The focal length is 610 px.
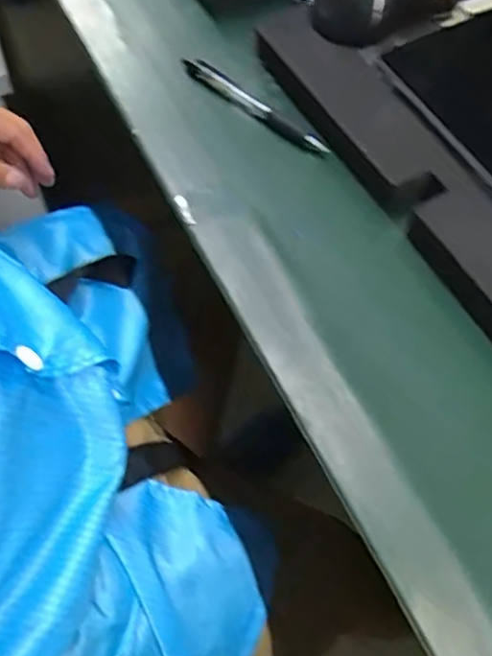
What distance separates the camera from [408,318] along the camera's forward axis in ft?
1.237

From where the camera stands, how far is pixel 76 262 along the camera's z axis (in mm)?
581

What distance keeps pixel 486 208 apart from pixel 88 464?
0.318 m

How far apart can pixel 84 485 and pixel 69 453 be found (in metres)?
0.026

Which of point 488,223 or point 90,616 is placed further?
point 90,616

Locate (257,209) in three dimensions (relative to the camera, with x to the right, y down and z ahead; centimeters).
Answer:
(0.8, -7.9, 41.0)

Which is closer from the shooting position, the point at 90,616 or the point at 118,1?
the point at 90,616

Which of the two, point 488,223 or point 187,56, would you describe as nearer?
point 488,223

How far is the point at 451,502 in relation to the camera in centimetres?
32.4

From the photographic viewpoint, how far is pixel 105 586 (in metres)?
0.444

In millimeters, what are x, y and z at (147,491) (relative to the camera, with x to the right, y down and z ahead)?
(-82, 135, 508)

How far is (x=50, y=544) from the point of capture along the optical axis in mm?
416

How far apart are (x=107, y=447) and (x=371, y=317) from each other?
209 mm

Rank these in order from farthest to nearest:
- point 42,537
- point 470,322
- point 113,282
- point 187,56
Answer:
1. point 113,282
2. point 187,56
3. point 42,537
4. point 470,322

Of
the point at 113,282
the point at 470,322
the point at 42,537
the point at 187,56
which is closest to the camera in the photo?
the point at 470,322

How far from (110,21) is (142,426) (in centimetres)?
34.0

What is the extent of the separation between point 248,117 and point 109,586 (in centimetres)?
35.8

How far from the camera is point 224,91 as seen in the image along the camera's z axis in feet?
1.500

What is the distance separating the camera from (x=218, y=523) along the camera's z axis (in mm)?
520

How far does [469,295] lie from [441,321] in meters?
0.023

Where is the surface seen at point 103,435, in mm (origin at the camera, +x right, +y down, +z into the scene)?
(-102, 77, 439)

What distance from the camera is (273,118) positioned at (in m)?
0.442

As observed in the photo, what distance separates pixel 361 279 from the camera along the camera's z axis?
1.275 ft
